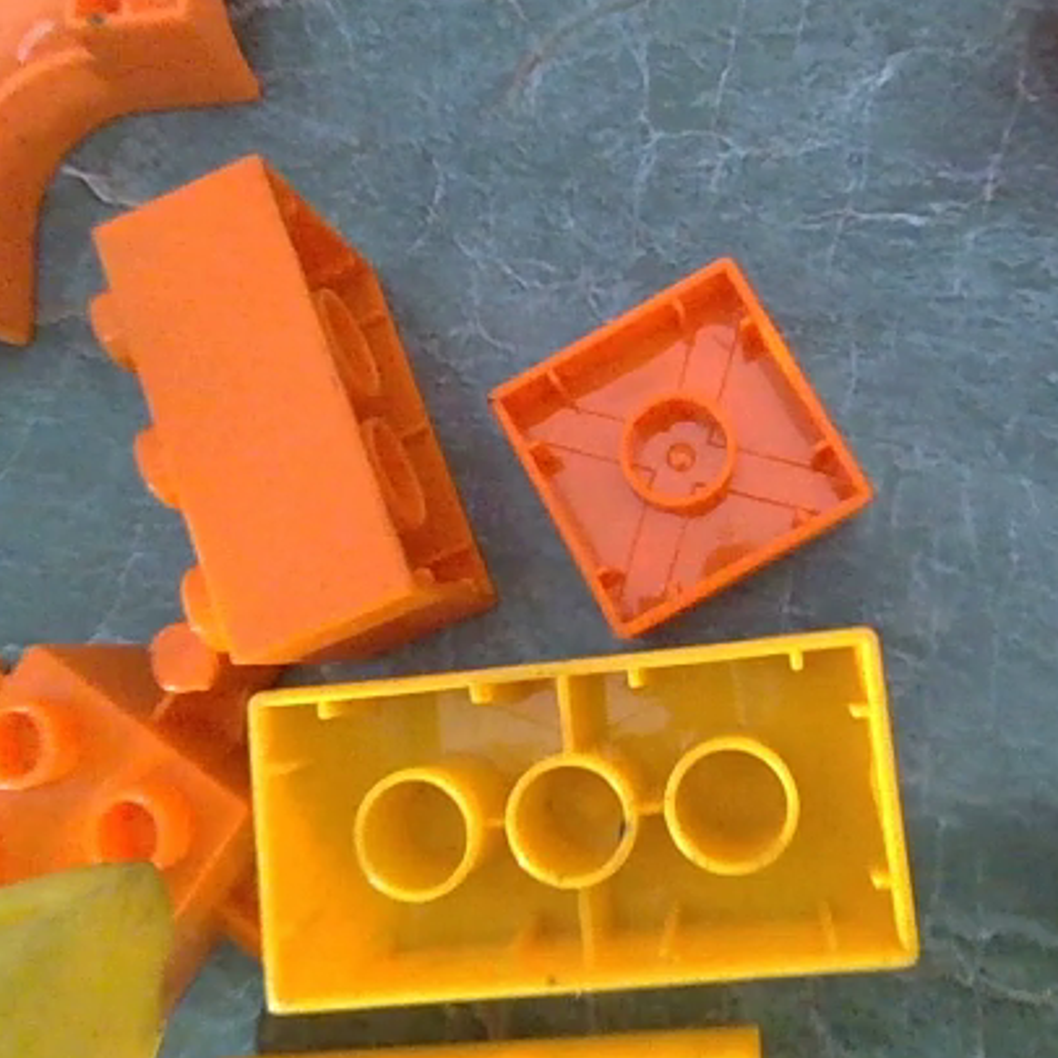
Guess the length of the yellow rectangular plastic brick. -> 6.3 cm.
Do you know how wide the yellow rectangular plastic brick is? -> 3.2 cm.
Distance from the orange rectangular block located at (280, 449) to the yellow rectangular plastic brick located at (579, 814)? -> 4.7 cm.
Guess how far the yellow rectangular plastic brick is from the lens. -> 10.4 cm.
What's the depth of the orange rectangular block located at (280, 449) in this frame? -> 9.8 cm.
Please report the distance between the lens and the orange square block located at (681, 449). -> 11.6 cm.
